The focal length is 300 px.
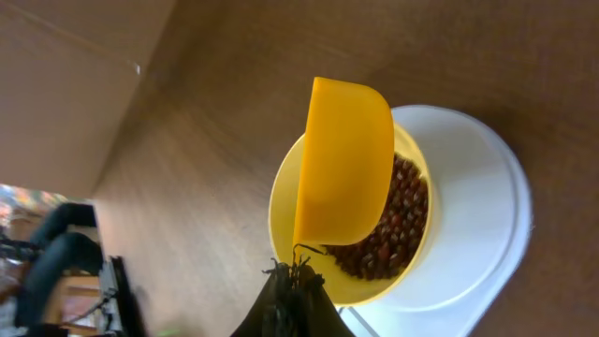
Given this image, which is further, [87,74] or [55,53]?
[87,74]

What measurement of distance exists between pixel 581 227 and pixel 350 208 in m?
0.156

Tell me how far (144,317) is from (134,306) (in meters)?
0.046

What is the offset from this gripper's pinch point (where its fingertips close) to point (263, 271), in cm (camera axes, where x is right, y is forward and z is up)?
(-3.6, 23.7, -7.9)

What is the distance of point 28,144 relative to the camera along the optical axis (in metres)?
0.734

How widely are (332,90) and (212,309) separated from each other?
349 millimetres

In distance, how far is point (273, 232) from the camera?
0.724 feet

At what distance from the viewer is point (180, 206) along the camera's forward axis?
0.495 metres

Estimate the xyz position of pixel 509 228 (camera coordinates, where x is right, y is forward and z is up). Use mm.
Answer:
(118, 167, -34)

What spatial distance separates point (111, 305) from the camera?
0.514 metres

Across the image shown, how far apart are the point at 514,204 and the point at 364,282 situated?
3.91 inches

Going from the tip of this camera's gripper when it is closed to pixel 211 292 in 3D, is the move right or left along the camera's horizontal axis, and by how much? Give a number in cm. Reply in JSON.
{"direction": "left", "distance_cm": 10.9}

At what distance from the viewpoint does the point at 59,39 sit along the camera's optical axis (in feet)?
2.228

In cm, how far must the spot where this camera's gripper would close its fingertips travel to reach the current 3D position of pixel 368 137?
5.9

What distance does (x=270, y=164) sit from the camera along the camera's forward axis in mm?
369

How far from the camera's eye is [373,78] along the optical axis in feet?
0.981

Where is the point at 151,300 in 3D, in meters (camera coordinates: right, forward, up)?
(-0.235, 0.486, -0.213)

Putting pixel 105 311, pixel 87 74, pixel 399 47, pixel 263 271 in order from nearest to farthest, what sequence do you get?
pixel 399 47
pixel 263 271
pixel 105 311
pixel 87 74

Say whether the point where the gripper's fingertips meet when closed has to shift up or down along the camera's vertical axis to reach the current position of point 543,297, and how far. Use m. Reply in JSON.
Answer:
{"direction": "down", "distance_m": 0.041}

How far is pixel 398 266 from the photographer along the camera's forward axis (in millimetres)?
189

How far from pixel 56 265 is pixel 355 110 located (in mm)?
1537

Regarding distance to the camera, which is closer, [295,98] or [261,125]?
[295,98]

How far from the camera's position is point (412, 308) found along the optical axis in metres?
0.191

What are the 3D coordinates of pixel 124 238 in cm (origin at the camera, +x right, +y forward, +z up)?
(-35.7, 62.4, -14.5)

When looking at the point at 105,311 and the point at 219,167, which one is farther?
the point at 105,311

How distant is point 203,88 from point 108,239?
0.421m

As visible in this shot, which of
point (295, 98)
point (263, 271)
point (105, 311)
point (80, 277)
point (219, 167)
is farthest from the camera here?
point (80, 277)
